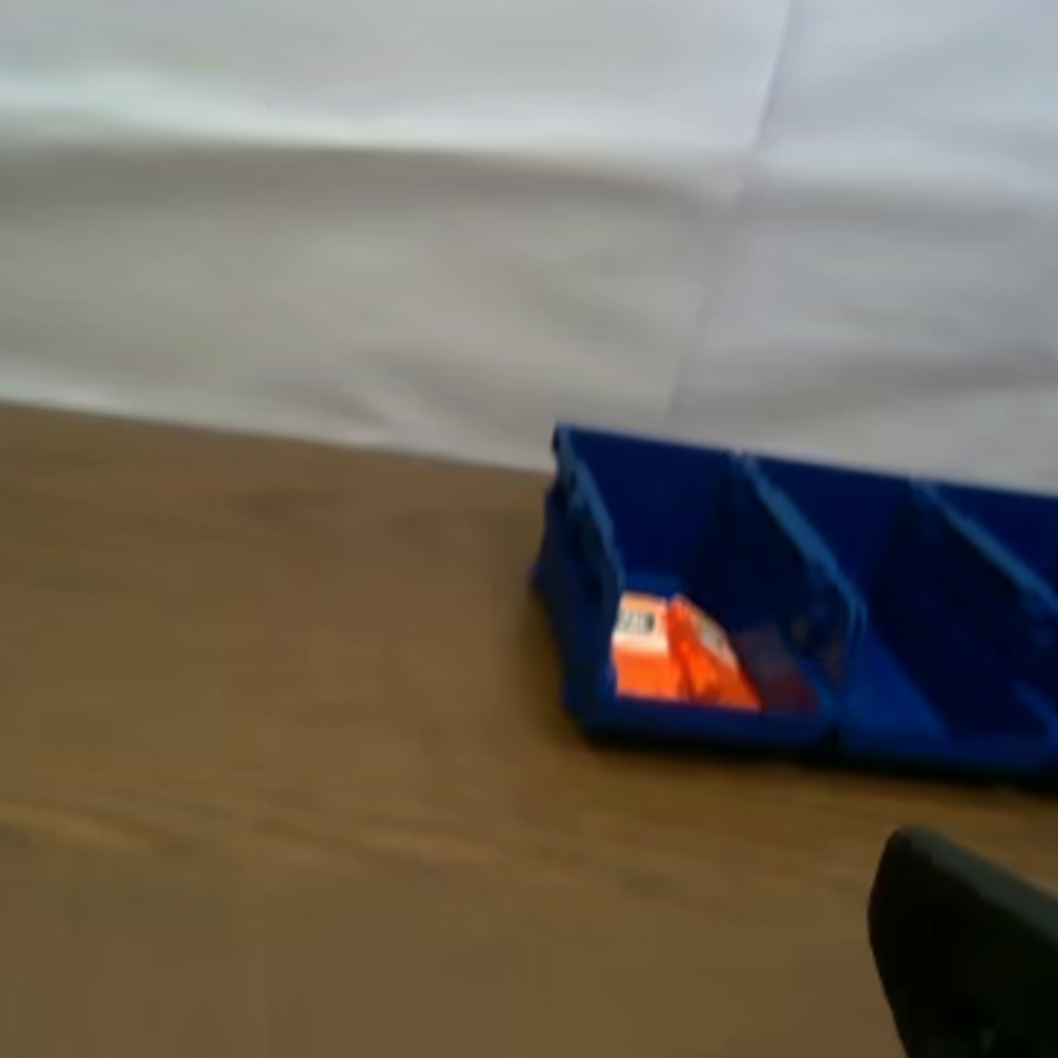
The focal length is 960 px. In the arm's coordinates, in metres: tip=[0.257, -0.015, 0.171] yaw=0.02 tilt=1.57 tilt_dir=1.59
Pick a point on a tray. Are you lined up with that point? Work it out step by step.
Tray: at (1003, 706)
Where the gripper would land if it went straight down: below the picture
Error right in the picture ~ 0.272 m
Error up in the picture ~ 0.276 m
Picture right, in the arm's axes = (cos(yaw), sin(yaw)) = (cos(0.02), sin(0.02)) = (1.000, 0.020)
Picture up, in the arm's axes = (-sin(yaw), cos(yaw)) = (-0.020, 1.000)
Move = error right * picture right + error up * picture up = 0.272 * (1.000, 0.020) + 0.276 * (-0.020, 1.000) = (0.266, 0.281) m
New position = tip + move = (0.257, -0.015) + (0.266, 0.281) = (0.523, 0.266) m
Length of the move = sqrt(0.266**2 + 0.281**2) = 0.387 m
Lined up (within 0.02 m)? 0.387 >= 0.02, so no
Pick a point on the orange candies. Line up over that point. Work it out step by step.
Orange candies: at (686, 653)
Where the gripper would land if it went straight down: below the picture
Error right in the picture ~ 0.133 m
Error up in the picture ~ 0.279 m
Picture right, in the arm's axes = (cos(yaw), sin(yaw)) = (cos(0.02), sin(0.02)) = (1.000, 0.020)
Picture up, in the arm's axes = (-sin(yaw), cos(yaw)) = (-0.020, 1.000)
Move = error right * picture right + error up * picture up = 0.133 * (1.000, 0.020) + 0.279 * (-0.020, 1.000) = (0.127, 0.282) m
New position = tip + move = (0.257, -0.015) + (0.127, 0.282) = (0.384, 0.267) m
Length of the move = sqrt(0.127**2 + 0.282**2) = 0.309 m
Lined up before the move (within 0.02 m)? 0.309 >= 0.02, so no
